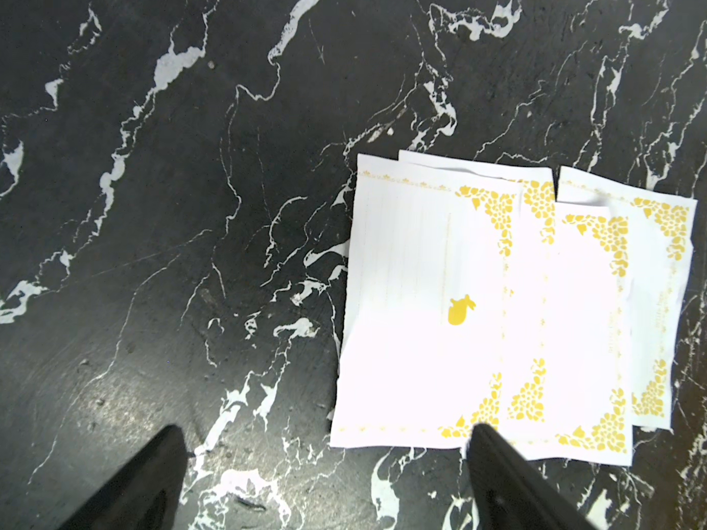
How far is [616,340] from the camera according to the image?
221 millimetres

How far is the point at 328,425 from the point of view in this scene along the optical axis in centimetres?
18.5

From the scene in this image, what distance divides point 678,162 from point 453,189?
7.22 inches

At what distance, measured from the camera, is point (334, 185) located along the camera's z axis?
0.181 meters

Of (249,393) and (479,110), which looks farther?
(479,110)

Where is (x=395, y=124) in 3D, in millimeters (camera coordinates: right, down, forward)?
(22, -73, 190)

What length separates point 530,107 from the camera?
0.216 meters

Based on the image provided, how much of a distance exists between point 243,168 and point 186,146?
0.028 m

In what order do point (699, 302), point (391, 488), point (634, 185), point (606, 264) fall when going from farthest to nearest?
point (699, 302) → point (634, 185) → point (606, 264) → point (391, 488)

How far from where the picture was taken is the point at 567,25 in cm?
22.3

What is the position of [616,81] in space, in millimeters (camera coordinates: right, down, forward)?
(173, -114, 236)

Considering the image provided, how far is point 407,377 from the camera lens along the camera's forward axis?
0.625ft

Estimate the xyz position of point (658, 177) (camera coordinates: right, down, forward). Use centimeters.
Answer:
(20.8, -5.7, 25.0)

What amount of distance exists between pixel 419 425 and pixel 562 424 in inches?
3.50

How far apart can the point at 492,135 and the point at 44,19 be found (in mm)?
232

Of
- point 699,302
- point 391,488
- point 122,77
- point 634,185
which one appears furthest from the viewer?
point 699,302

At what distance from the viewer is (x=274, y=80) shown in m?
0.169

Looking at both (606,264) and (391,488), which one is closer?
(391,488)

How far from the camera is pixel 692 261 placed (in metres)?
0.262

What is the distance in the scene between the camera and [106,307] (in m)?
0.150

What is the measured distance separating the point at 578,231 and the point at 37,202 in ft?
0.937

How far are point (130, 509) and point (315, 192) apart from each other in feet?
0.458

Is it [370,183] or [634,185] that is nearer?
[370,183]
